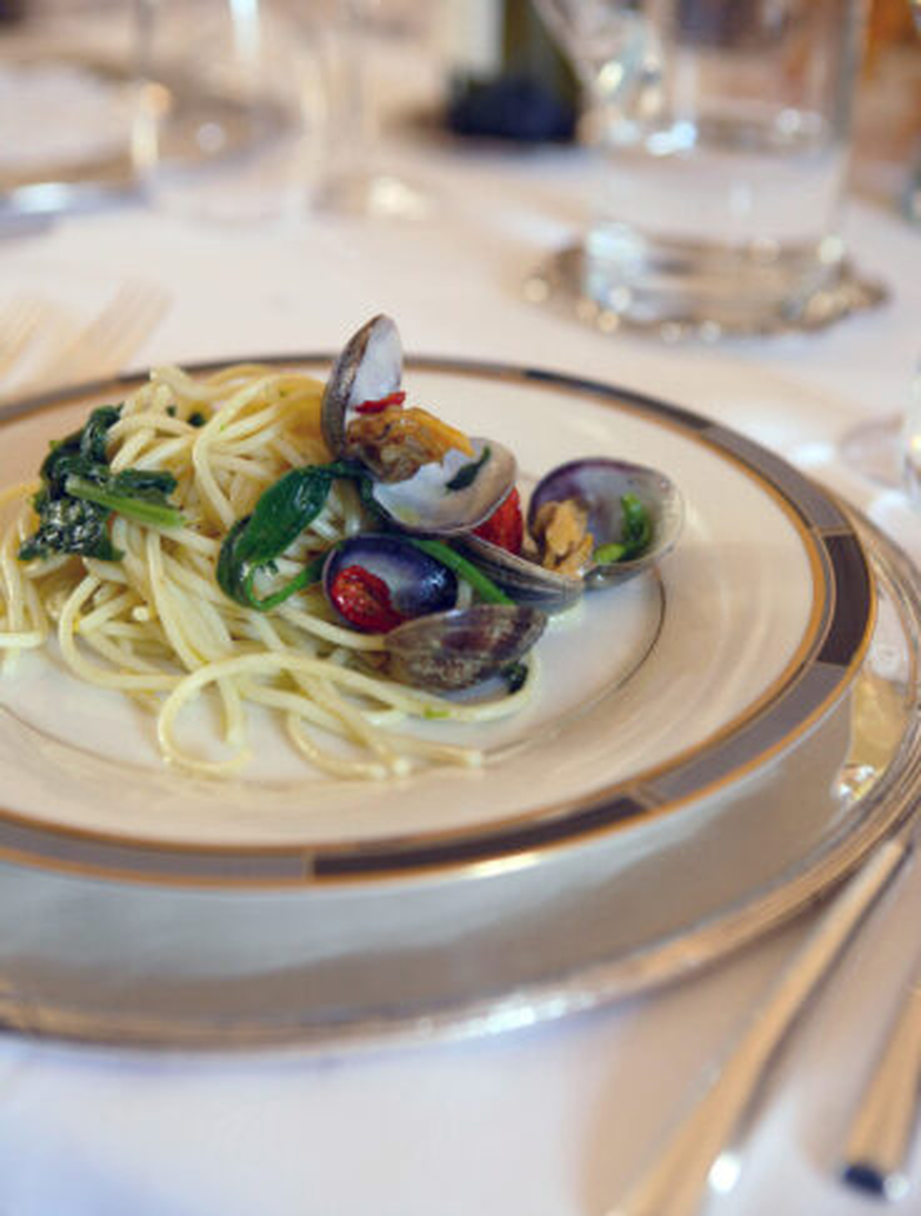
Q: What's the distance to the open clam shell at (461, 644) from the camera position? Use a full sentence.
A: From the look of it, the open clam shell at (461, 644) is 49.4 cm from the camera.
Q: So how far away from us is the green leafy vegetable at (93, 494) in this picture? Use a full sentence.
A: From the viewpoint of this photo, the green leafy vegetable at (93, 494) is 53.7 cm away.
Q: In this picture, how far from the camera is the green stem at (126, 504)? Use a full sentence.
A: The distance between the lens and the green stem at (126, 504) is 53.8 cm.
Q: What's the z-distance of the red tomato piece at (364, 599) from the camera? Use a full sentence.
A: The estimated depth of the red tomato piece at (364, 599) from the camera is 52.5 cm.
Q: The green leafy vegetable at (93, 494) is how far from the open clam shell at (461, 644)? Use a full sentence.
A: Taking depth into account, the open clam shell at (461, 644) and the green leafy vegetable at (93, 494) are 11.6 cm apart.
